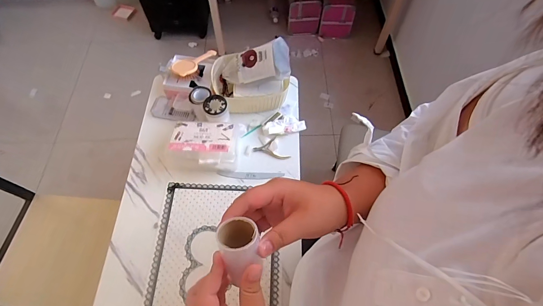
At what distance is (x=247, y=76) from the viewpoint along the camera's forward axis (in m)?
0.79

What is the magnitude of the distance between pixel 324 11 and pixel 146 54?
1.18m

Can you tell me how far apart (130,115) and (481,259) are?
6.207ft

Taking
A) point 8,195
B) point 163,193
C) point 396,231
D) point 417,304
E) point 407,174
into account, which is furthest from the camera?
point 8,195

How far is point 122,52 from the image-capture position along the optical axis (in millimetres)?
1951

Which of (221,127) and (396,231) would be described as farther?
(221,127)

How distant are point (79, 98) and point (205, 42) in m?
0.83

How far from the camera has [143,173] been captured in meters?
0.78

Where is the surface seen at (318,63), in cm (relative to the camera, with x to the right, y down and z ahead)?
(30.2, -57.9, 193.4)

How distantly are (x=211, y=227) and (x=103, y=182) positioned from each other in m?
1.00

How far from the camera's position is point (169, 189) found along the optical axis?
753 mm

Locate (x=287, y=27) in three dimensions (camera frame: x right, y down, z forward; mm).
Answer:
(112, -857, 2042)

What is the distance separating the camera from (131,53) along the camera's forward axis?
77.21 inches

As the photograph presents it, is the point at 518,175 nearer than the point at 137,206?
Yes

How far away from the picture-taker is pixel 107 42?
1.97 meters

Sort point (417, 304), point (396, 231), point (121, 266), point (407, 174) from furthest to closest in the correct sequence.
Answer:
point (121, 266) → point (407, 174) → point (396, 231) → point (417, 304)

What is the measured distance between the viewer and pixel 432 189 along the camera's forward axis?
0.26 meters

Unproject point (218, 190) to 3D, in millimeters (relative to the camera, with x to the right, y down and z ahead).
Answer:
(-134, 94, 752)

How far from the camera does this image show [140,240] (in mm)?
691

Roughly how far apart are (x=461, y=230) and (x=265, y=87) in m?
0.65

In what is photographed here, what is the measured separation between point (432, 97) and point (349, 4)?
92.5cm

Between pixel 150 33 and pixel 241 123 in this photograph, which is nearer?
pixel 241 123

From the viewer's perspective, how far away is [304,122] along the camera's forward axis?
820 millimetres
